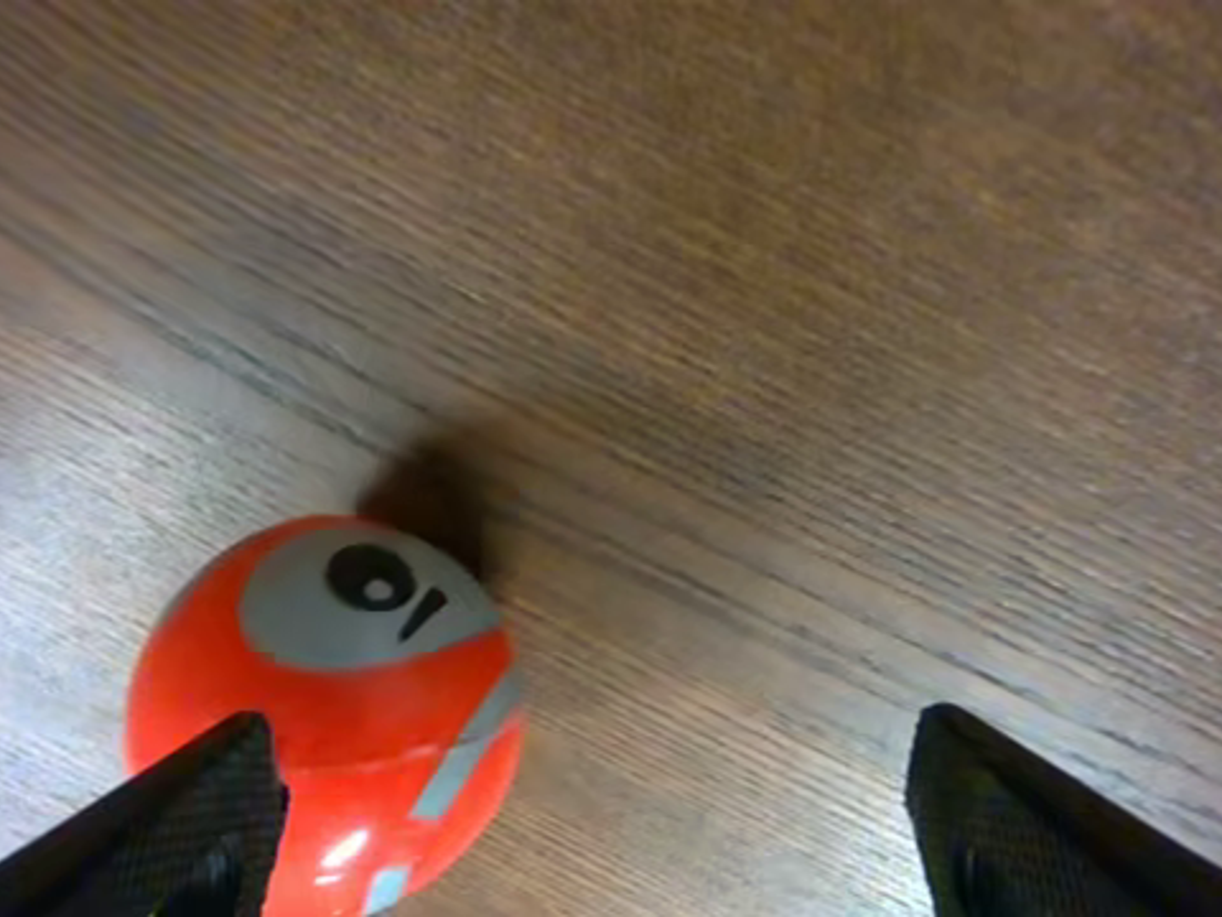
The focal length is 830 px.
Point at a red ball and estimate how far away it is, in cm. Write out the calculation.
Pixel: (332, 632)
Edges: (205, 568), (465, 848)
Size in pixels = sqrt((465 - 205)^2 + (848 - 568)^2) = 382 px
Real size: about 5.7 cm
Depth = focal length * real size / size in pixels = 830 * 5.7 / 382 = 12.4 cm
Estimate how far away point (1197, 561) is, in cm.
13.5
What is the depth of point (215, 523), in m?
0.163
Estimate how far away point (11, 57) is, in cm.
13.9
